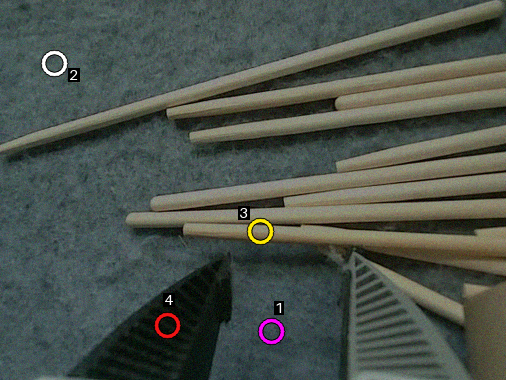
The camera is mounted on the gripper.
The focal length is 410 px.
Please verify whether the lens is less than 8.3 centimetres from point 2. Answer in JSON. {"result": false}
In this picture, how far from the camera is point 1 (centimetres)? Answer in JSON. {"result_cm": 13.8}
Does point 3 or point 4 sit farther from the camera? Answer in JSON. {"result": "point 3"}
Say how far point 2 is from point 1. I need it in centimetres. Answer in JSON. {"result_cm": 13.9}
